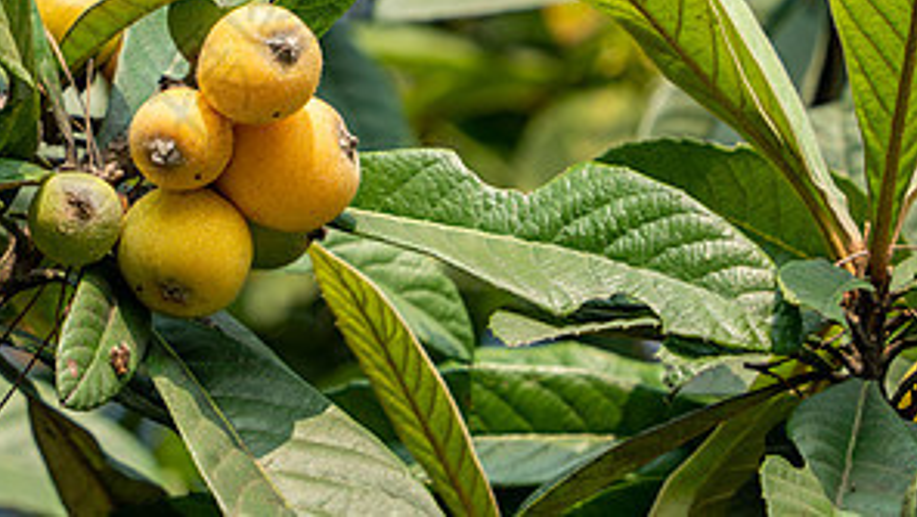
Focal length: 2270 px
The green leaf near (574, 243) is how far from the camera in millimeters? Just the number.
586
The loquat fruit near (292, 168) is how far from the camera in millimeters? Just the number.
564
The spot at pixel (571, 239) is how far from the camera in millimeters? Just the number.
586
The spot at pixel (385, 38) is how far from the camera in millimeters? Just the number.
1202
